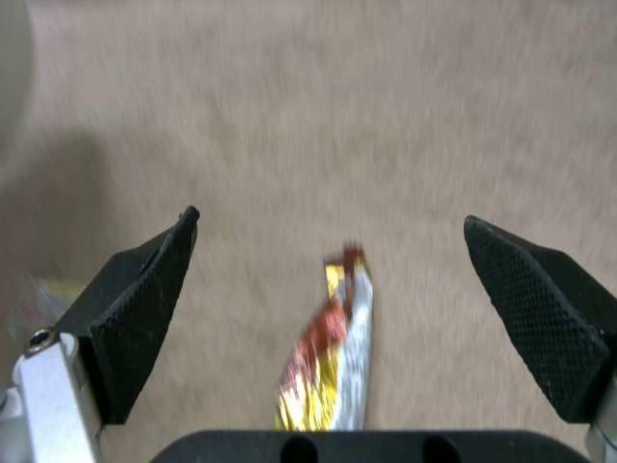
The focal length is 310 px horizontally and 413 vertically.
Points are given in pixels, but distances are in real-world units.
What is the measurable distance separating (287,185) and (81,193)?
24.3 cm

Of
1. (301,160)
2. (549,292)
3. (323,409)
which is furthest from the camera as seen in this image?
(301,160)

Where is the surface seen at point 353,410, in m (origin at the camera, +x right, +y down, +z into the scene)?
(0.036, 0.114, 0.265)

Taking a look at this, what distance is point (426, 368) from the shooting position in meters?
0.28

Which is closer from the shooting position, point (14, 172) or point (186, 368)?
point (186, 368)

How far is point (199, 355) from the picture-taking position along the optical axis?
288 mm

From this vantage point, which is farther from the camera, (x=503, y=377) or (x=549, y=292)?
(x=503, y=377)

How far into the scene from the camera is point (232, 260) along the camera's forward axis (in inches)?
12.83

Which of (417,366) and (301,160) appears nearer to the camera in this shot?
(417,366)

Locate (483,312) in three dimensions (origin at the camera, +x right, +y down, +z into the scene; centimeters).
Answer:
(16.6, 5.8, 29.7)

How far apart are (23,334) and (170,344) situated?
0.15m

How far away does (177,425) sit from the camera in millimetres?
265

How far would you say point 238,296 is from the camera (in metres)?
0.31

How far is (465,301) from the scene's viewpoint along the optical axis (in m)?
0.30

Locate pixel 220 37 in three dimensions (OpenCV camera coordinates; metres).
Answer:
(-0.139, -0.226, 0.476)

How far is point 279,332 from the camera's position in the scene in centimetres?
29.5

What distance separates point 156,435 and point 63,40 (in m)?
0.48

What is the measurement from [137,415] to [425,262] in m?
0.29

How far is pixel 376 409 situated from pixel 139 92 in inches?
16.69

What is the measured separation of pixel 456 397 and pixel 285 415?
5.85 inches

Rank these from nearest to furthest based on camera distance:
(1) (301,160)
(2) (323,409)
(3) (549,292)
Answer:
(3) (549,292), (2) (323,409), (1) (301,160)

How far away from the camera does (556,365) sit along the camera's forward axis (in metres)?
0.08

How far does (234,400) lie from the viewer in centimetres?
27.3
